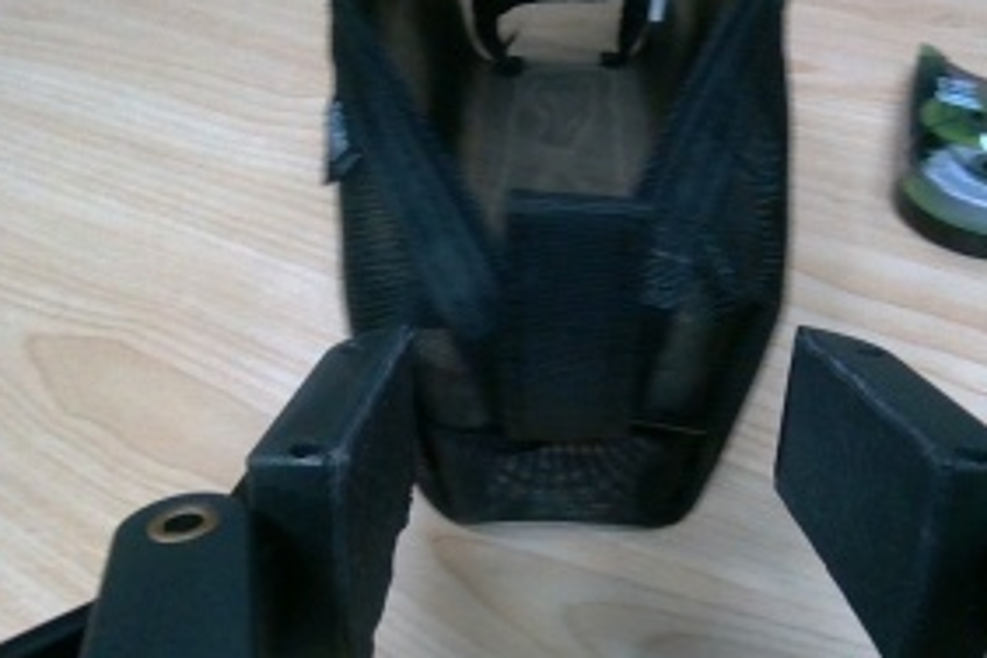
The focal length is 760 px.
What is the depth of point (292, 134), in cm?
26.2
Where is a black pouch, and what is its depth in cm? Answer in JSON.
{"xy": [558, 155], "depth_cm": 24.4}
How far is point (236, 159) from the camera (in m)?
0.25
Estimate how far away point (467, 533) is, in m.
0.16
